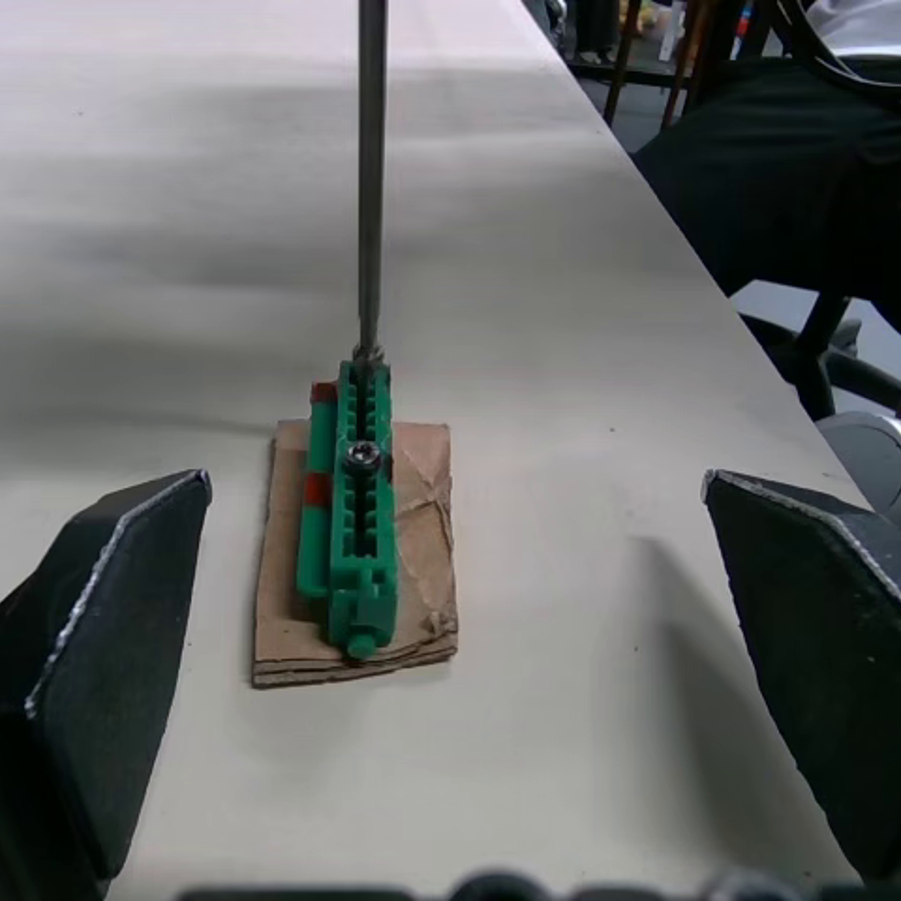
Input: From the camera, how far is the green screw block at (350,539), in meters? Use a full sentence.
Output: The green screw block at (350,539) lies at roughly 0.095 meters from the camera.
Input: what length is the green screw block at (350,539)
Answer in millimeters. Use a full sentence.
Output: Lengthwise, the green screw block at (350,539) comes in at around 42 millimeters.
